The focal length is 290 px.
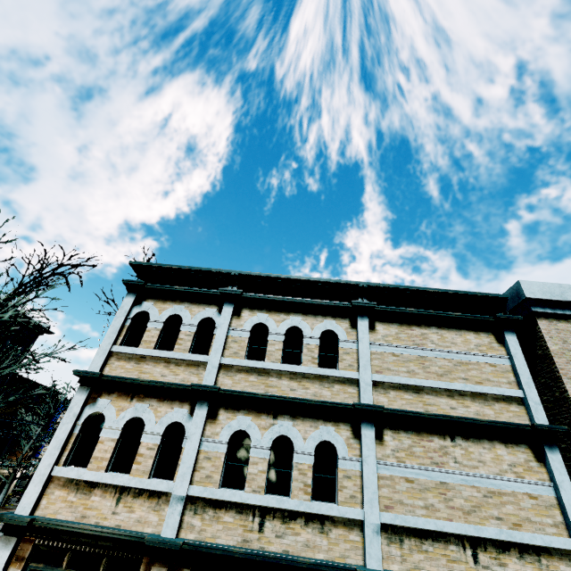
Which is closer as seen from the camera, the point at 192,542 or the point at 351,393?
the point at 192,542

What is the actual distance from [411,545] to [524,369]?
4.98 meters

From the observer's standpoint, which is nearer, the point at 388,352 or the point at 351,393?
the point at 351,393

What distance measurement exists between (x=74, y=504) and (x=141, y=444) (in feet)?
4.98

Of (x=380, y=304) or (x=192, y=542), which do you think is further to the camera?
(x=380, y=304)

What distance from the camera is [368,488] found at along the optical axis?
590cm

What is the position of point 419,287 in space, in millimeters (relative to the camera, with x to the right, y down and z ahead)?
(3968, 66, 8438)

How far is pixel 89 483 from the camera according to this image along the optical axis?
6.09m

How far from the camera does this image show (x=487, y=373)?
7.41m

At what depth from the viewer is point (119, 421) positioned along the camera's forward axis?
675 cm

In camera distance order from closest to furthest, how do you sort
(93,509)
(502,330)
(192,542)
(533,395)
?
(192,542) → (93,509) → (533,395) → (502,330)

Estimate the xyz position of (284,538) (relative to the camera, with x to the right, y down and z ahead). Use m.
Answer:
(-0.03, 4.94, 5.57)

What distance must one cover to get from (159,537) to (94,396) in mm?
3542

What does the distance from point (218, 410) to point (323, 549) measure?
3421 mm

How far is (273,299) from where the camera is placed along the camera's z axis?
8.48m

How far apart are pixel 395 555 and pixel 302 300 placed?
5807 millimetres

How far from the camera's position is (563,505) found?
18.9 ft

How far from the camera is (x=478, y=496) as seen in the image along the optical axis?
595cm

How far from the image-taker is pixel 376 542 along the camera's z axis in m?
5.42

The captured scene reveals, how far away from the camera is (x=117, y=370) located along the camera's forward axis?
7461 millimetres

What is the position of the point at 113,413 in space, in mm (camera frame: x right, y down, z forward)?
(-4122, 3072, 6852)

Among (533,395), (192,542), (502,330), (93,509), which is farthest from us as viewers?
(502,330)

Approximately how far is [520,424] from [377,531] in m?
4.06
